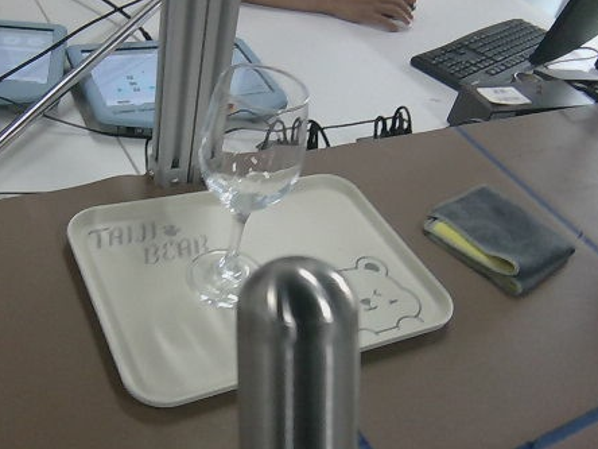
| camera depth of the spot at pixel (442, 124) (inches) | 40 |
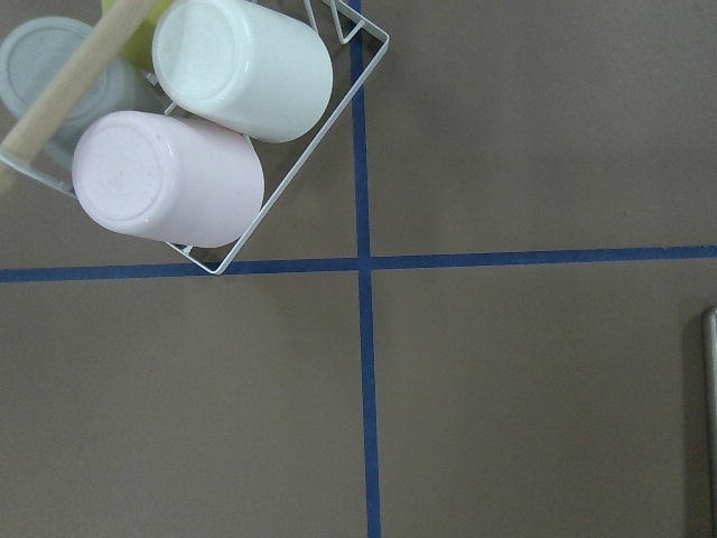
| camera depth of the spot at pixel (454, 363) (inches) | 16 |
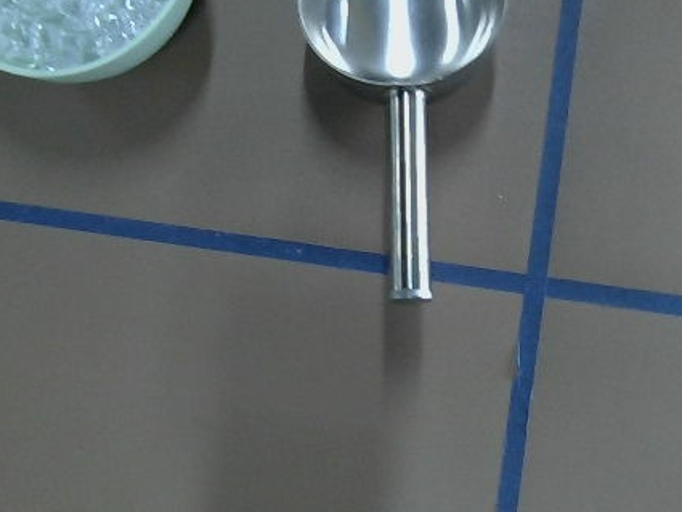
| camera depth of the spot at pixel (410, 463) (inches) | 14 |
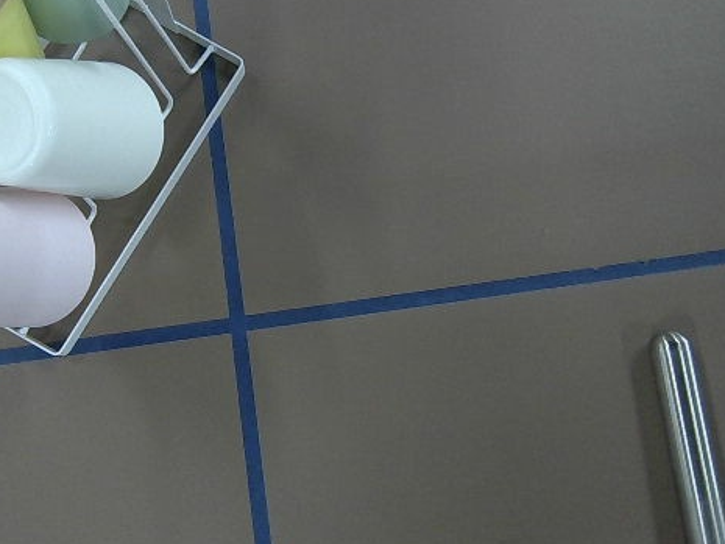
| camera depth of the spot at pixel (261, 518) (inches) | 18 |
